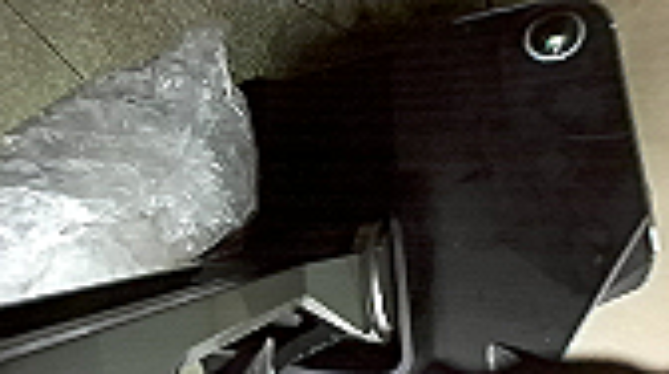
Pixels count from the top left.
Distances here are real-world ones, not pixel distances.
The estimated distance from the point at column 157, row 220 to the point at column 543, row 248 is 36.6 cm.
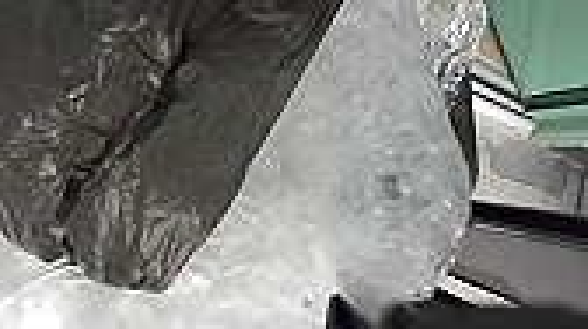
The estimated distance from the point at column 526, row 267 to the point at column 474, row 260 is 3.6 cm.
